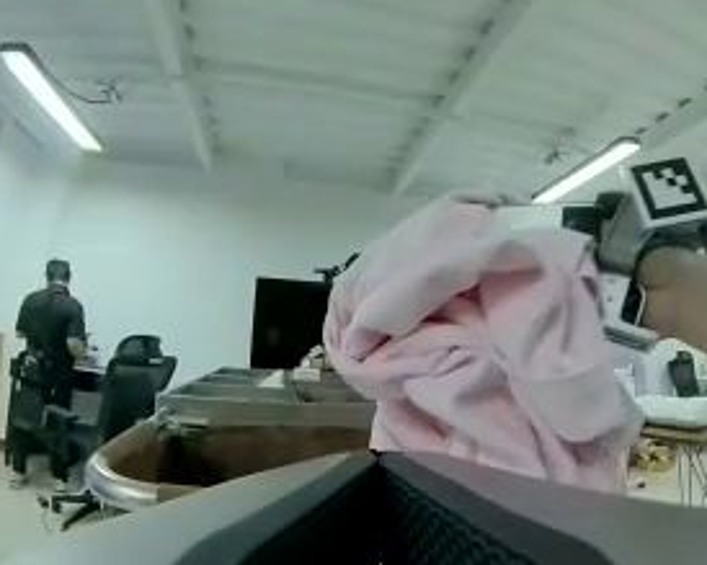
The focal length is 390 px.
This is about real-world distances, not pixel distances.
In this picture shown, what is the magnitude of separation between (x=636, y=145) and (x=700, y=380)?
14.209 feet

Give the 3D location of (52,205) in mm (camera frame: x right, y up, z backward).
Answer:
(-2821, 680, -3143)

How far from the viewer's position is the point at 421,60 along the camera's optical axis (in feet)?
7.458

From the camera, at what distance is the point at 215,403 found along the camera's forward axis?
1.932 ft

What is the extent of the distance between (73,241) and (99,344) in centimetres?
96.5

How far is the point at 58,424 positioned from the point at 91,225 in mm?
1929

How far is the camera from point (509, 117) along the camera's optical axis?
9.307ft

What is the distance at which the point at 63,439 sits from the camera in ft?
6.531

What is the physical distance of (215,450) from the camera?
0.544 metres

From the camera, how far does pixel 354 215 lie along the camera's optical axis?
12.532 ft

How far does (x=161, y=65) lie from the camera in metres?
2.312

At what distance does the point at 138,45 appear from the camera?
2102 millimetres

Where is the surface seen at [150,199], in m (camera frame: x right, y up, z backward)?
(-1.901, 0.750, -3.403)

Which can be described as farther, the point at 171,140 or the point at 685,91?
the point at 171,140

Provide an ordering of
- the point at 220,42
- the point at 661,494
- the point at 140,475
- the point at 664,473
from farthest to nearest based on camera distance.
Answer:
the point at 664,473, the point at 661,494, the point at 220,42, the point at 140,475

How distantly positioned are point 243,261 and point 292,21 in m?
2.140

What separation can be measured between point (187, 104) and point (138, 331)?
1.997 metres

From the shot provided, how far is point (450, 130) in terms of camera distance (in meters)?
2.760

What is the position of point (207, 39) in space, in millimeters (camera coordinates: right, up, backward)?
(-937, 1502, -2120)

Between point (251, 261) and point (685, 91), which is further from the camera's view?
point (251, 261)

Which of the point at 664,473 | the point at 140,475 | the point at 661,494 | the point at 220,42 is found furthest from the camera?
the point at 664,473

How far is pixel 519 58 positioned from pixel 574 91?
0.618 metres

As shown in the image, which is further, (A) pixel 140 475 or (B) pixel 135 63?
(B) pixel 135 63
